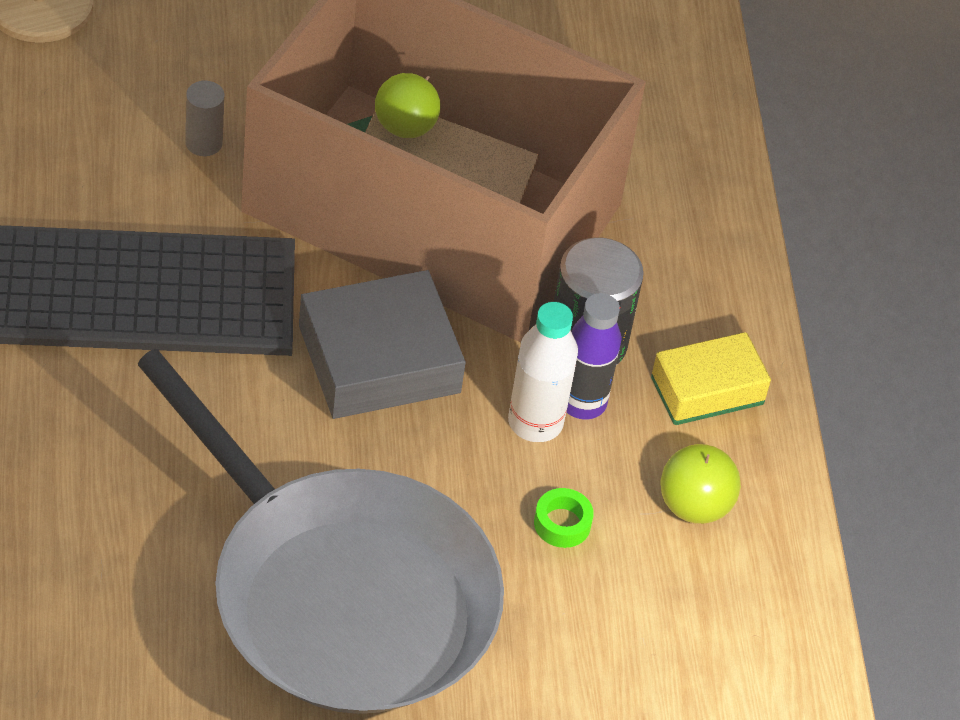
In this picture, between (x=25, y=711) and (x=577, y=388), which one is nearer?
(x=25, y=711)

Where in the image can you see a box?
(381, 344)

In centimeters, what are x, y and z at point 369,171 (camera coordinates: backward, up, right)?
(-257.2, 16.7, -9.8)

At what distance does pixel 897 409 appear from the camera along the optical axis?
3.591 metres

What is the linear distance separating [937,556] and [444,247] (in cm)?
109.1

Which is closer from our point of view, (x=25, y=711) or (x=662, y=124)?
(x=25, y=711)

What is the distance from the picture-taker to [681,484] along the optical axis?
2.491 m

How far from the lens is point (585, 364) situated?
2.532 meters

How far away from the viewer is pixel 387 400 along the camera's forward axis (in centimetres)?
256.9

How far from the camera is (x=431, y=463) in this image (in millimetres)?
2546

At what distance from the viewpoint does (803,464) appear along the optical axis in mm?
2584

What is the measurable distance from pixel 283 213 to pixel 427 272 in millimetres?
156

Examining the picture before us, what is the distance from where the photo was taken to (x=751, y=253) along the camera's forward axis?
2732mm

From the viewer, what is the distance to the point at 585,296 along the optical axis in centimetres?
254.1

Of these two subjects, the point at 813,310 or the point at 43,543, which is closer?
the point at 43,543

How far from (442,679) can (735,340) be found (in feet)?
1.457

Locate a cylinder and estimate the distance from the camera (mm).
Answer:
(204,118), 2700 mm

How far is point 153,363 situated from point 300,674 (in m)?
0.305

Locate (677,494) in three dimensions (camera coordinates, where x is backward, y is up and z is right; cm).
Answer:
(-249.5, -11.6, 17.0)
